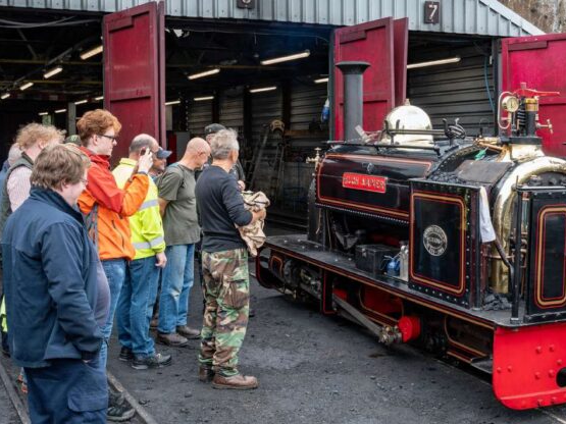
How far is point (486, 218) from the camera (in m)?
4.609
